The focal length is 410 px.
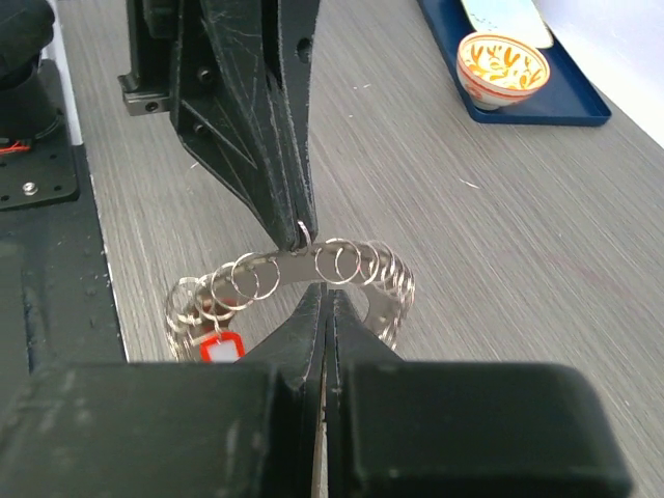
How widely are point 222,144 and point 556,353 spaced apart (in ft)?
1.098

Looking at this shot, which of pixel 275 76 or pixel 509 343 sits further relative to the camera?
pixel 509 343

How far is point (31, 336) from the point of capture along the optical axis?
11.61 inches

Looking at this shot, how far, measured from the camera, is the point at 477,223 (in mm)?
426

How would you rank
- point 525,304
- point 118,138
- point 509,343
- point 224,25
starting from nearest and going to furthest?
1. point 224,25
2. point 509,343
3. point 525,304
4. point 118,138

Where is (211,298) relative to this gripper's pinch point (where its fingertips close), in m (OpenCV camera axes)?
(-0.055, 0.006, 0.043)

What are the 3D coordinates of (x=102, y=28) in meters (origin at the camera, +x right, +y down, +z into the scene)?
(-0.287, -0.273, 0.498)

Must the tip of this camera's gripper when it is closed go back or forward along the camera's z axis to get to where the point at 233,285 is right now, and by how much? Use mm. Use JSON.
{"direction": "forward", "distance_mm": 39}

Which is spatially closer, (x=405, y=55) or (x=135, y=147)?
(x=135, y=147)

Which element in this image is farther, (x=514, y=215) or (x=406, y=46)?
(x=406, y=46)

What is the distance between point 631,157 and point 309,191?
0.544m

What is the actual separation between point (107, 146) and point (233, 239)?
16.7 centimetres

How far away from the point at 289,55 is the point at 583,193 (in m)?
0.449

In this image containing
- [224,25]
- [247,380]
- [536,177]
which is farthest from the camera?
[536,177]

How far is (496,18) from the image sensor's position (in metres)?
0.630

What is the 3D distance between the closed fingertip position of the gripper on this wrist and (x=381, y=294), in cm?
8.0

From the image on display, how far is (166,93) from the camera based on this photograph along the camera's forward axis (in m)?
0.189

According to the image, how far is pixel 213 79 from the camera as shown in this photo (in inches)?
6.88

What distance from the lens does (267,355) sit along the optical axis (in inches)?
3.30

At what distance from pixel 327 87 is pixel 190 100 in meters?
0.359

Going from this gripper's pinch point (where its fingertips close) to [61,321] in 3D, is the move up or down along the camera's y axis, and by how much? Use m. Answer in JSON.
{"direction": "down", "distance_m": 0.037}

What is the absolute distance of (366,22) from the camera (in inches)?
23.65

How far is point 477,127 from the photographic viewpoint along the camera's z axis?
512 millimetres

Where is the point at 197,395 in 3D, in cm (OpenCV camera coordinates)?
(-1.1, 1.2, 3.3)

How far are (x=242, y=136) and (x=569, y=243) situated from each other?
39.1 centimetres

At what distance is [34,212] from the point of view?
34.8cm

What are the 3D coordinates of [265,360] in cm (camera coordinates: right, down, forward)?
(-1.3, 2.2, 8.0)
